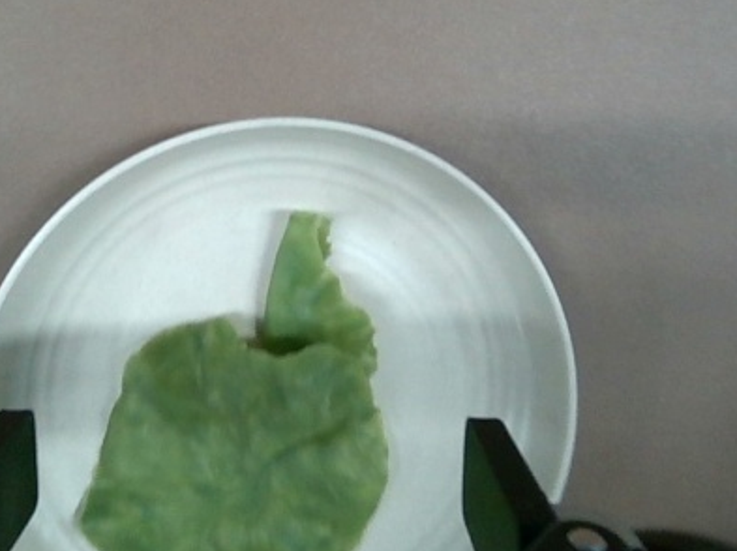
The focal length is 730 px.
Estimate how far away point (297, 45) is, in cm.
24.7
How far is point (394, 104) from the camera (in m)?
0.253
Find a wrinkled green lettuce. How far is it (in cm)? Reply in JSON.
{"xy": [239, 482], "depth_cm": 24.3}
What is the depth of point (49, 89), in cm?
23.9
